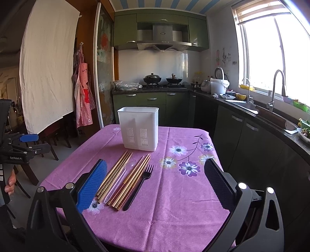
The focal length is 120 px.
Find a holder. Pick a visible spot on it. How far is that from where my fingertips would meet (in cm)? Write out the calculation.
Where the fingertips would meet: pixel (155, 160), depth ≈ 12.9 cm
Holder: pixel (138, 128), depth ≈ 42.0 cm
Forward = object depth − fingertip depth = 42.0 − 12.9 = 29.1 cm
Right of the fingertips ≈ -5.5 cm
Down from the fingertips ≈ -3.5 cm
Total distance = √(forward² + right² + down²) = √(29.1² + (-5.5)² + (-3.5)²) = 29.8 cm
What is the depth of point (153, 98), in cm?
190.0
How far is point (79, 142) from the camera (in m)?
1.87
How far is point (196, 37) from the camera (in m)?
1.62
